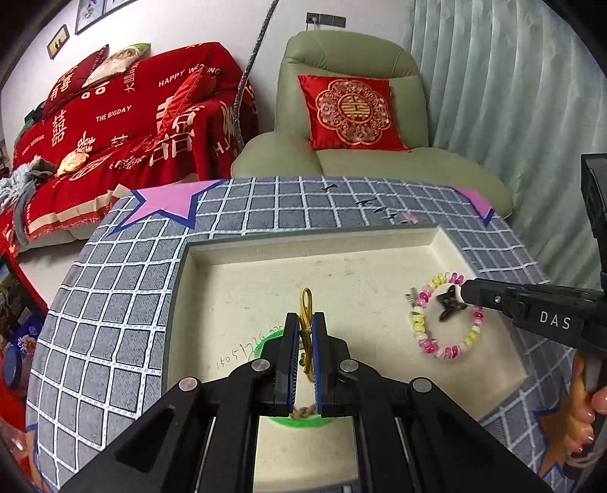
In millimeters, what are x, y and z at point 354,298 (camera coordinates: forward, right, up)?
(215, 45, -36)

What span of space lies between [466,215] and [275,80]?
1.34m

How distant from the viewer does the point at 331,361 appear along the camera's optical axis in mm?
78

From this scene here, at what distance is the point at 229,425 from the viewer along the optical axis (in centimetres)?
4.7

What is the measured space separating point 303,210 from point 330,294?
0.14 m

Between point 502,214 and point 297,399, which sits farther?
point 502,214

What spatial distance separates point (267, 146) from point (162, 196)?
0.39 metres

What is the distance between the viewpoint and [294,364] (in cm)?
7.9

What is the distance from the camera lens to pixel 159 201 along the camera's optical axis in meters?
0.33

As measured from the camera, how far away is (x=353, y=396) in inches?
2.55

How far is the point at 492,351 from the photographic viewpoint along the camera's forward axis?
17.0cm

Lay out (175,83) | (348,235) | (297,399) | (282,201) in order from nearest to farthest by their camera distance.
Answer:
1. (297,399)
2. (348,235)
3. (282,201)
4. (175,83)

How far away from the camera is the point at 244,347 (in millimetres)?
175

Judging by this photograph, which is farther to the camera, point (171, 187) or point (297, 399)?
point (171, 187)

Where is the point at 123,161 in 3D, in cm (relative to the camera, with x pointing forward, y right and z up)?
(66.4, -73.4, 39.3)

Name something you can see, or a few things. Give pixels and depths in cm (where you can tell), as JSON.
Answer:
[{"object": "dark charm", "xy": [449, 303], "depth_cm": 19.8}, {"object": "cloth", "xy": [113, 303], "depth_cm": 18.9}, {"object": "green armchair", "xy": [352, 52]}, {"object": "shallow cream tray", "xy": [303, 236], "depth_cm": 23.2}, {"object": "red cushion", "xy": [350, 110], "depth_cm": 77.2}, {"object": "green translucent ring", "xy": [303, 421]}]

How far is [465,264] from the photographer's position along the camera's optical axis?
218mm

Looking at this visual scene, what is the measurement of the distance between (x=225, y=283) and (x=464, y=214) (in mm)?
406
